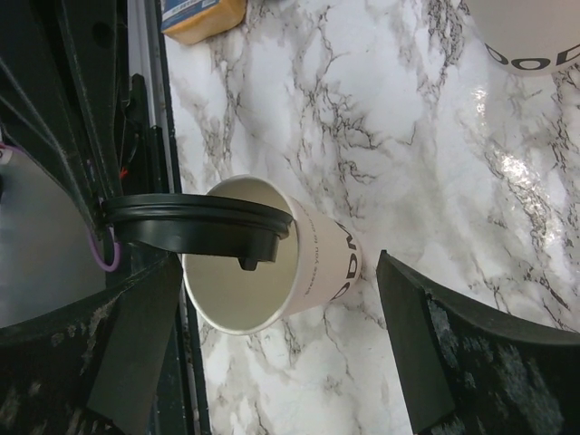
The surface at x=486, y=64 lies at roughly 24.1 cm from the camera.
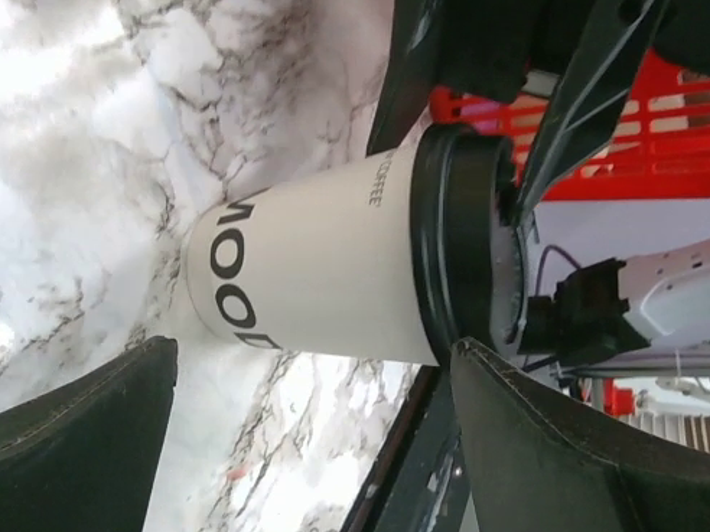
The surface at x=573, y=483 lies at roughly 7.5 cm from the camera.
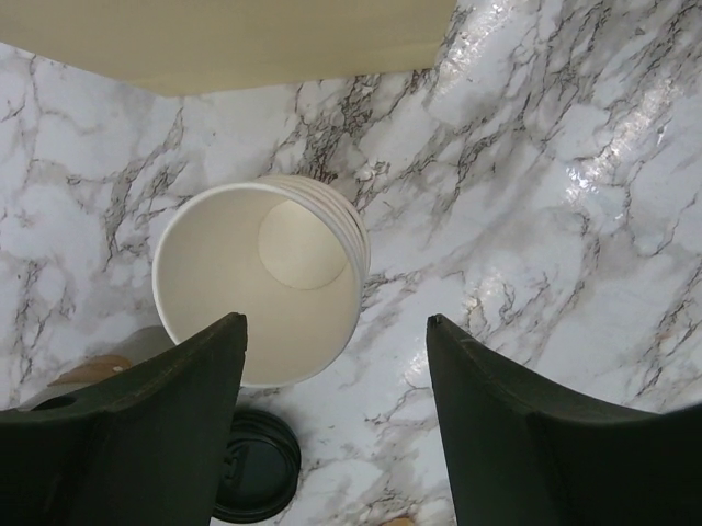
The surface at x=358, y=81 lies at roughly 32.3 cm from the camera.
